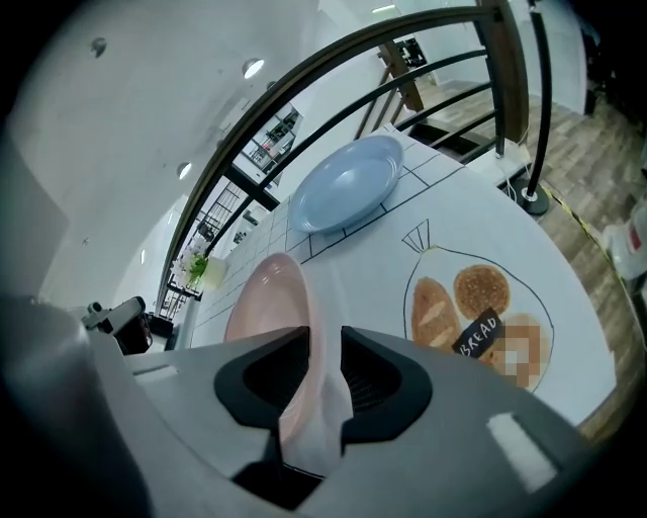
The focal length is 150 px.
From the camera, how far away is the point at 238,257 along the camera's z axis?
0.505m

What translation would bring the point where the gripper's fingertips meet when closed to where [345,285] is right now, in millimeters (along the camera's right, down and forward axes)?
(33, -11, 81)

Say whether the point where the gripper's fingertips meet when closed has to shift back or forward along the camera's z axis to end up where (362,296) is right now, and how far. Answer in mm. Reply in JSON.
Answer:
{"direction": "forward", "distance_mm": 60}

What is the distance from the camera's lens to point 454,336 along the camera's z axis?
0.094 m

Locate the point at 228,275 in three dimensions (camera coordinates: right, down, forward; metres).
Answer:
(-0.338, 0.083, 0.483)

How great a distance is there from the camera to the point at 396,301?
0.140 metres

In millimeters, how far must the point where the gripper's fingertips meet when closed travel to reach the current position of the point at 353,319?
70

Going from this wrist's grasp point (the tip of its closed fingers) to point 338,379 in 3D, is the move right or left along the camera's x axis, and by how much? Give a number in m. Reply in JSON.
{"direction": "right", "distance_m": 0.021}

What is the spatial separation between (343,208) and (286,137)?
757.7cm

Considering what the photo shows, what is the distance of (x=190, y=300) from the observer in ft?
2.607

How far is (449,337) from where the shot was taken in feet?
0.316

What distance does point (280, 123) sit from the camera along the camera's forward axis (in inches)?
204.74

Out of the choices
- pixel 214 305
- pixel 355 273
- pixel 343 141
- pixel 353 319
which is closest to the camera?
pixel 353 319

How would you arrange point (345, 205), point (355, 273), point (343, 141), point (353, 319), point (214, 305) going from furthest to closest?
point (343, 141) → point (214, 305) → point (345, 205) → point (355, 273) → point (353, 319)

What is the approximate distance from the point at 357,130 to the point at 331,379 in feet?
7.286

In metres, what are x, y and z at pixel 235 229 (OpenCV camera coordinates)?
(-3.367, -0.871, 5.210)

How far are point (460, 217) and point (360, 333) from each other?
16.1cm

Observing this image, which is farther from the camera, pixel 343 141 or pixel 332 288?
pixel 343 141

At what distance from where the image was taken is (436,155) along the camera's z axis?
18.5 cm

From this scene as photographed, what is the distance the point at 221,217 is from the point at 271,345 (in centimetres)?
682.3

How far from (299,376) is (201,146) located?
22.224 ft

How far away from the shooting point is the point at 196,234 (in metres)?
4.354

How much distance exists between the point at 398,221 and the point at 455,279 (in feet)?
0.319

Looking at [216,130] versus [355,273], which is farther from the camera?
[216,130]

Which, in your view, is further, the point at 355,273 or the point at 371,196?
the point at 371,196

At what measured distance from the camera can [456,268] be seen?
117 millimetres

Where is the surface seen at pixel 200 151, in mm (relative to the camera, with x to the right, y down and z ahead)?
(-4382, -3574, 3888)
